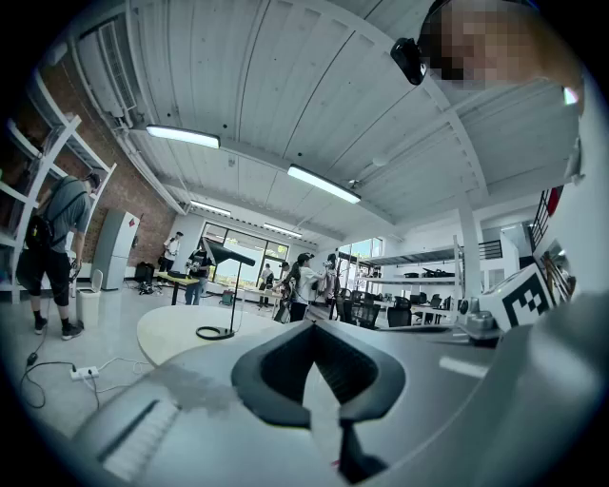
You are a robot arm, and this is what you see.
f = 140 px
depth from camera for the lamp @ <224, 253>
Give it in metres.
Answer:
Approximately 0.608 metres.
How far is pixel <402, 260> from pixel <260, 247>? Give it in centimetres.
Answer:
Roughly 419.6 centimetres.
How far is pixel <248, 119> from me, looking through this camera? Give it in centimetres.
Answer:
It's roughly 127.8 centimetres from the lens.
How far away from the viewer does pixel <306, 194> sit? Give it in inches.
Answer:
Estimated at 104.1 inches.
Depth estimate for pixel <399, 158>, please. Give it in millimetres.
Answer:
The depth is 1407 millimetres.
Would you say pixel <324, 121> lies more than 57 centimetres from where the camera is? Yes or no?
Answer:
Yes
